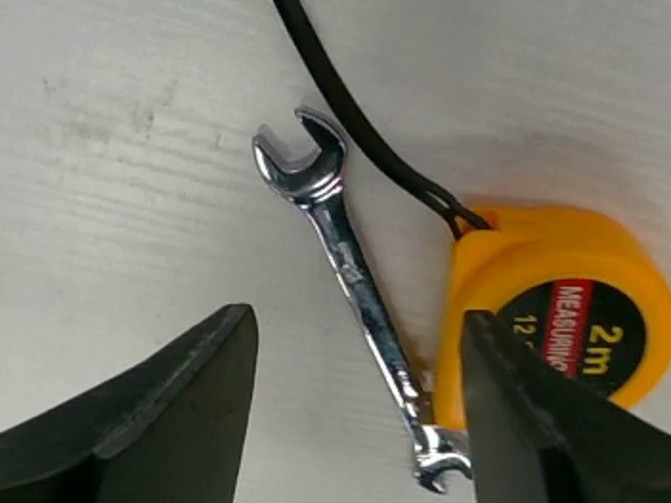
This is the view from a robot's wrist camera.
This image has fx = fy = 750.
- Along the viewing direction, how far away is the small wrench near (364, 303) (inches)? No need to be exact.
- ~8 in
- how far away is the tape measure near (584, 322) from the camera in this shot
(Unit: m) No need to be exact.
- ~0.17 m
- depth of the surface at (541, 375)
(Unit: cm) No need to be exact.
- ~10 cm
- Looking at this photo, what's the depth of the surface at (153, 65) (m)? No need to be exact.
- ~0.17 m
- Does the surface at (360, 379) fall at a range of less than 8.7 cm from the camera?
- No
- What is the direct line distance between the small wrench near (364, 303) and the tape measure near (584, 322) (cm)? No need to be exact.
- ~5 cm
